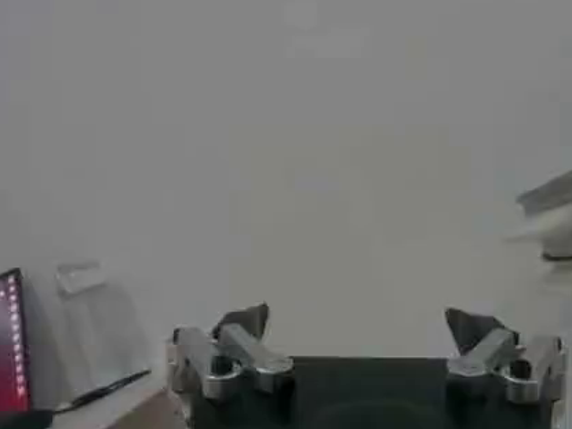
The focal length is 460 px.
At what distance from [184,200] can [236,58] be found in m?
0.233

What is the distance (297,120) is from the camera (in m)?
0.699

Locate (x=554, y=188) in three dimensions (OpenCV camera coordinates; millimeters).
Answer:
(252, -24, 398)

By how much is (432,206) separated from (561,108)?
26.1 centimetres

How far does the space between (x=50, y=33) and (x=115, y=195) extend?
0.888ft

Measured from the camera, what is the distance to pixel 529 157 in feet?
2.194

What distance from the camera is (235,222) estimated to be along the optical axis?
71.6 centimetres

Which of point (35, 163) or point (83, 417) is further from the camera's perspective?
point (35, 163)

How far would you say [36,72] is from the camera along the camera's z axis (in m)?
0.748

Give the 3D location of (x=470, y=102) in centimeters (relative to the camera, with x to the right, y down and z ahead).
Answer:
(28.8, -17.4, 67.6)

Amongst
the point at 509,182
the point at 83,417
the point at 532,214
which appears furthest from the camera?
the point at 509,182

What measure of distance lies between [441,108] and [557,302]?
0.349m

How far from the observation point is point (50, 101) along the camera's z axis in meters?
0.748

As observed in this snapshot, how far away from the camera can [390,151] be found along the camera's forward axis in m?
0.686

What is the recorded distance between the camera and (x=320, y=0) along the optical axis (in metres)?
0.689

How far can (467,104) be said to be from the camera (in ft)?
2.218

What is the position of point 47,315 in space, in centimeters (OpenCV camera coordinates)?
(-37.5, 15.9, 77.1)

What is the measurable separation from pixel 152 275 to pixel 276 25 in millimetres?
432

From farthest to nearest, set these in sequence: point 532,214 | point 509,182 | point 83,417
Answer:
point 509,182 → point 83,417 → point 532,214

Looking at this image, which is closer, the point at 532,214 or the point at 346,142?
the point at 532,214

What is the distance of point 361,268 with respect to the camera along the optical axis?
2.289ft

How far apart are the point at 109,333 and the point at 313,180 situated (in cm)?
38.7

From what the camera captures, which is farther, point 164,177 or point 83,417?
point 164,177
